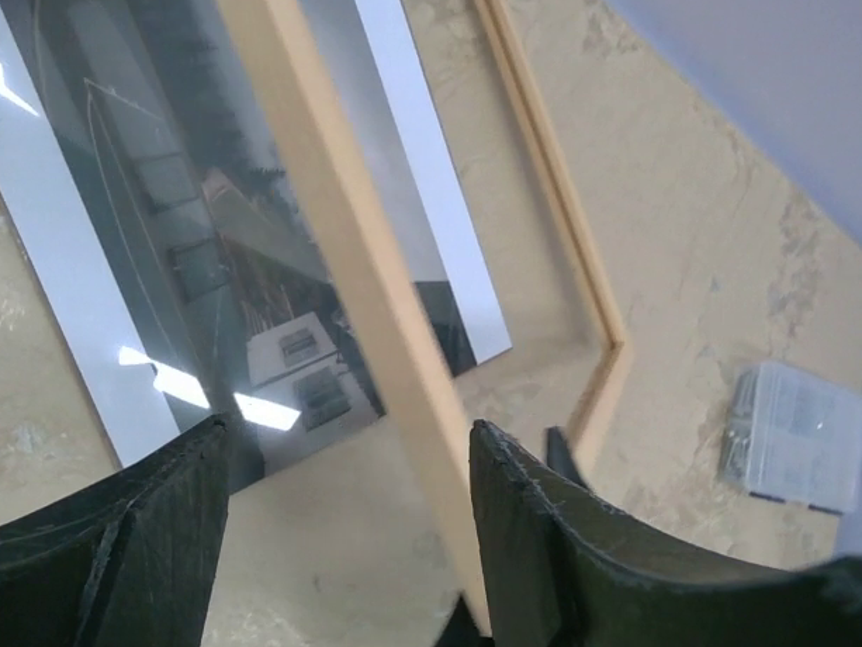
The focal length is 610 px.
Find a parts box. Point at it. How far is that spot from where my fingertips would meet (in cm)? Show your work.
Where the fingertips would meet: pixel (352, 430), depth ≈ 14.8 cm
Parts box: pixel (798, 439), depth ≈ 63.3 cm
Forward = object depth - fingertip depth = 63.3 - 14.8 = 48.5 cm
Right of the fingertips ≈ 44.5 cm
Down from the fingertips ≈ 9.1 cm
Straight-line distance = √(forward² + right² + down²) = √(48.5² + 44.5² + 9.1²) = 66.4 cm
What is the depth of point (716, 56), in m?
0.579
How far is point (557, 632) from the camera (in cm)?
7.4
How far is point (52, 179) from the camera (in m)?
0.339
